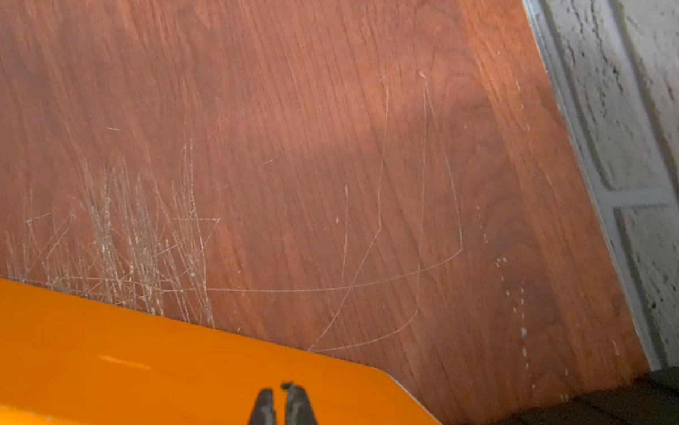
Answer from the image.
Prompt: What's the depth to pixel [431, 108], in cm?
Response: Around 24.3 cm.

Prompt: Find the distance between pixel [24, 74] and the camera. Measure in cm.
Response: 18.4 cm.

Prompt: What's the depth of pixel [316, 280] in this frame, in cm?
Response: 21.9 cm from the camera.

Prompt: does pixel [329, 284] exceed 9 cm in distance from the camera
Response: Yes.

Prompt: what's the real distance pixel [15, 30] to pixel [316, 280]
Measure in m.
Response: About 0.212 m, straight-line.

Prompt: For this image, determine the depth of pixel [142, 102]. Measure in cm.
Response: Its depth is about 19.9 cm.

